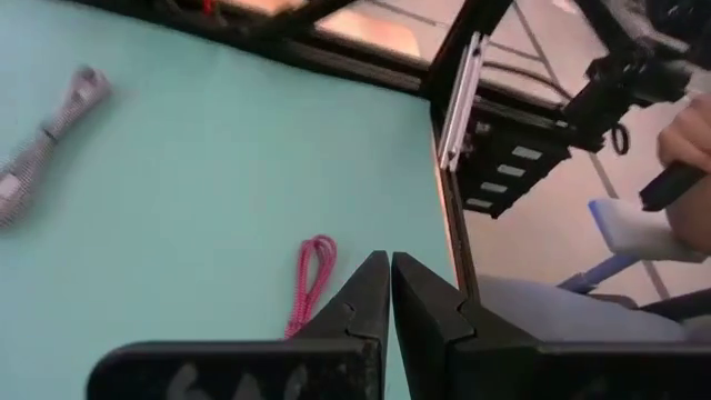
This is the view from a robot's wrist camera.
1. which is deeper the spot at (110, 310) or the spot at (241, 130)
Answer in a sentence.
When the spot at (110, 310) and the spot at (241, 130) are compared by camera distance, the farther is the spot at (241, 130).
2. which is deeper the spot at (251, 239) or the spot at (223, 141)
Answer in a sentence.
When the spot at (251, 239) and the spot at (223, 141) are compared by camera distance, the farther is the spot at (223, 141).
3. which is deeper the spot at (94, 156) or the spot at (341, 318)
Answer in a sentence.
When the spot at (94, 156) and the spot at (341, 318) are compared by camera distance, the farther is the spot at (94, 156).
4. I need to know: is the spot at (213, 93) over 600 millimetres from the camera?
nope
